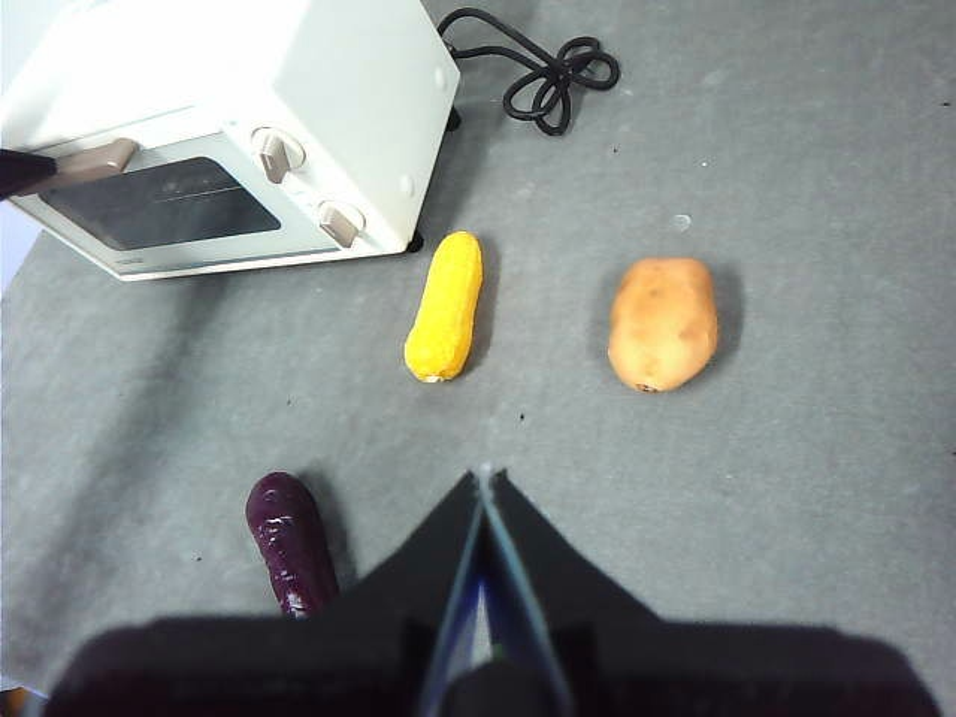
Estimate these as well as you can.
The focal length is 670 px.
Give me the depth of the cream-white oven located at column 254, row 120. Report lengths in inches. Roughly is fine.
Estimated at 17 in.
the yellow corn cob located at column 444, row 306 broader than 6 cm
no
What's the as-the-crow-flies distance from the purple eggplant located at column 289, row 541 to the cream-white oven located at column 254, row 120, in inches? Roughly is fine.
Approximately 11 in.
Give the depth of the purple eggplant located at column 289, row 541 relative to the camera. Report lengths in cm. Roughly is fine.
Close to 45 cm.
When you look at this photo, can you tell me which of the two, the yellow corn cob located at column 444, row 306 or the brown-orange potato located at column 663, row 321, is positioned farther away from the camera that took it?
Probably the yellow corn cob.
